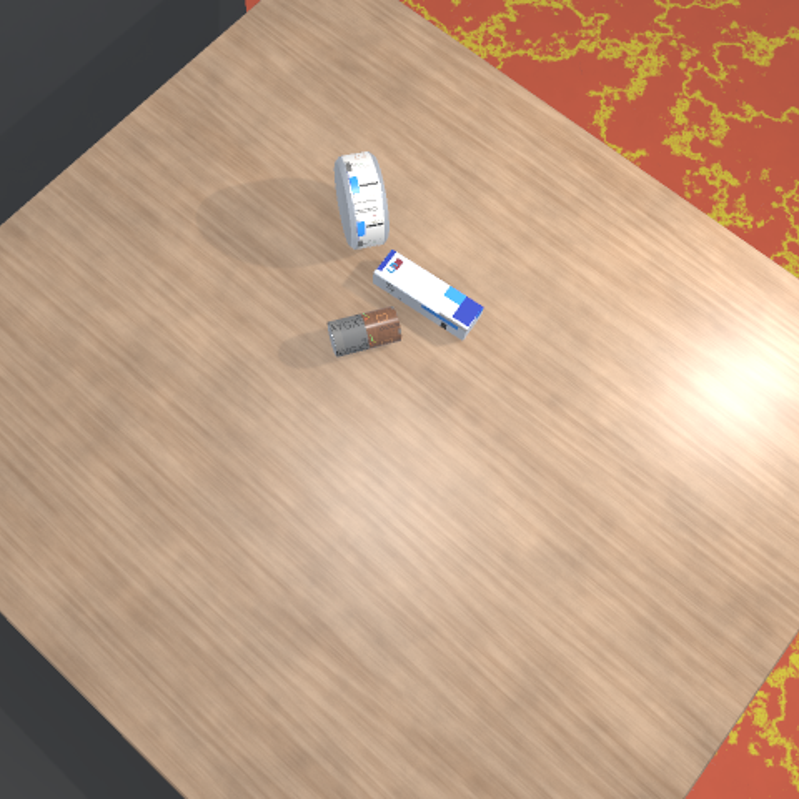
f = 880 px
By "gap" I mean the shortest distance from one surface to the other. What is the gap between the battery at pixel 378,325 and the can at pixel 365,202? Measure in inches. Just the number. 2.3
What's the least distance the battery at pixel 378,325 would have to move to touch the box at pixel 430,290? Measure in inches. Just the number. 0.7
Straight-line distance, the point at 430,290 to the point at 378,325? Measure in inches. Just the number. 2.5
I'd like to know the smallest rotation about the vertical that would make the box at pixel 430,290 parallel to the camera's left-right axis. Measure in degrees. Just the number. 34
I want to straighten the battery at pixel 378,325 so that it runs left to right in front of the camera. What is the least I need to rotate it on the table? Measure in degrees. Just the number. 17
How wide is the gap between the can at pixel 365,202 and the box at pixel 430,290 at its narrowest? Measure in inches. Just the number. 0.3
